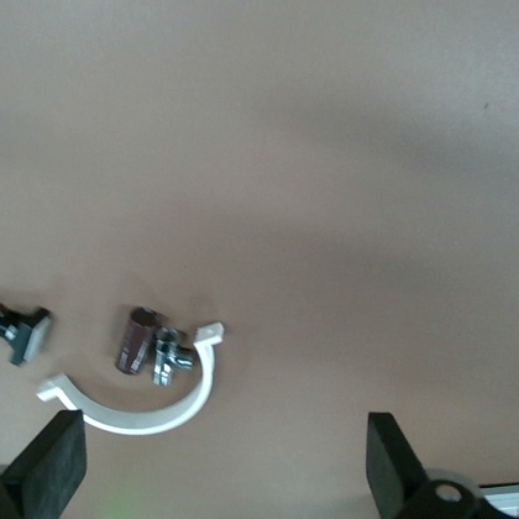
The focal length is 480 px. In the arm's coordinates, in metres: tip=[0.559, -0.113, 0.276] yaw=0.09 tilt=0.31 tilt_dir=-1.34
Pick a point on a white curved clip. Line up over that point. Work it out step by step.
White curved clip: pixel (110, 419)
Going straight down, the gripper lands at: (228, 205)
Offset right in the image ≈ -0.135 m
Offset up in the image ≈ -0.229 m
Image right, in the arm's axes = (cos(yaw), sin(yaw)) = (cos(0.09), sin(0.09)) = (0.996, 0.090)
Image up, in the arm's axes = (-sin(yaw), cos(yaw)) = (-0.090, 0.996)
Move = offset right × image right + offset up × image up = -0.135 × (0.996, 0.090) + (-0.229) × (-0.090, 0.996) = (-0.114, -0.240) m
Goal = tip + move = (0.559, -0.113) + (-0.114, -0.240) = (0.445, -0.353) m
Distance to move = √((-0.114)² + (-0.240)²) = 0.266 m
Already lined up (within 0.02 m)? 0.266 ≥ 0.02, so no
